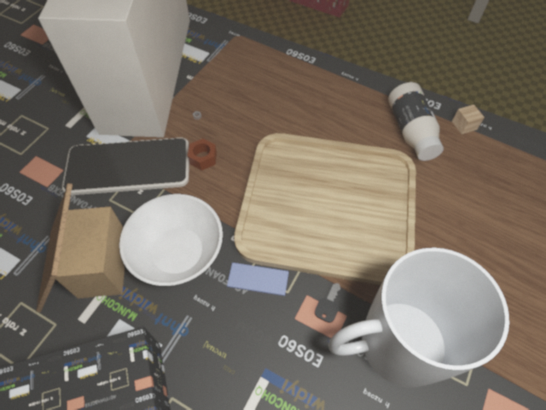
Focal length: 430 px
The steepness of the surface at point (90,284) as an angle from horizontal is 90 deg.
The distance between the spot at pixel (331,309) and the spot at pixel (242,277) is 0.098 m.
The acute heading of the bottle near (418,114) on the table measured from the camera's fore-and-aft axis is 10 deg.
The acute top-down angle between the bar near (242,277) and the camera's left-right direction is 9 deg.
